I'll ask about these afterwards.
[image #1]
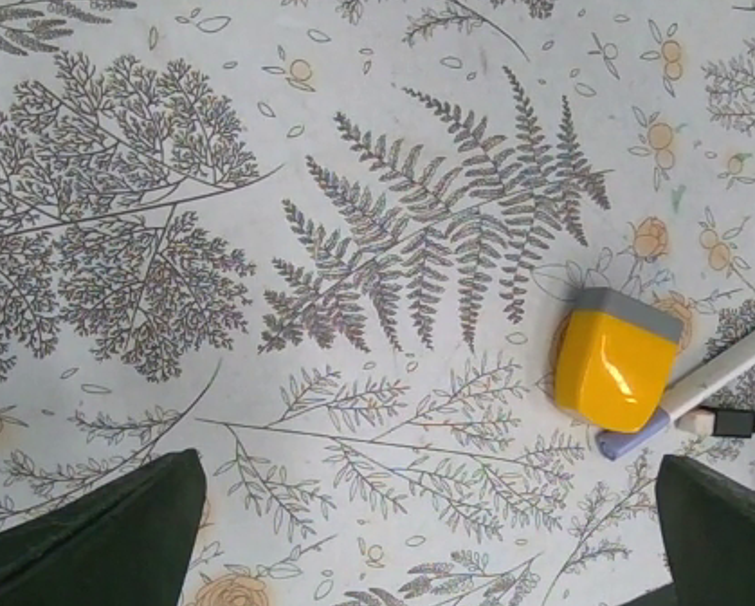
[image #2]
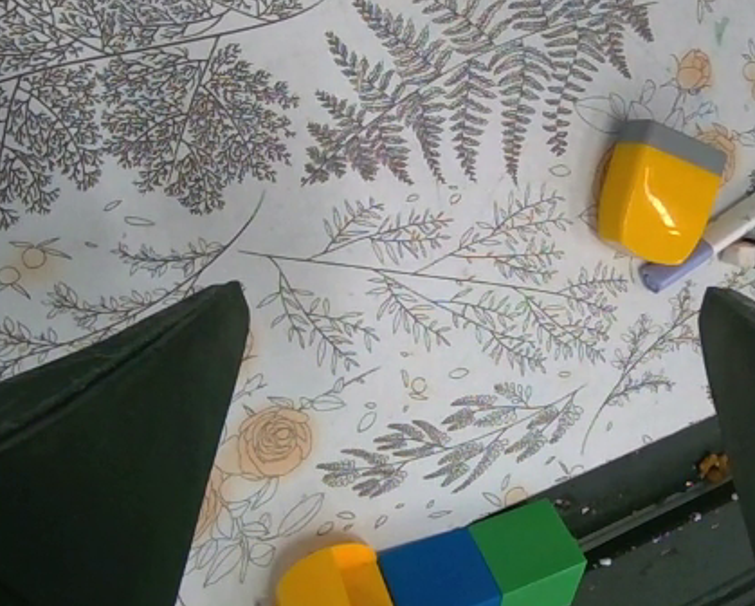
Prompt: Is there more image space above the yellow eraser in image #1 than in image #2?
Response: yes

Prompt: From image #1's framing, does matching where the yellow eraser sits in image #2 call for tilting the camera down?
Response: yes

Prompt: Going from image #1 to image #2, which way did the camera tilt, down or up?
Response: down

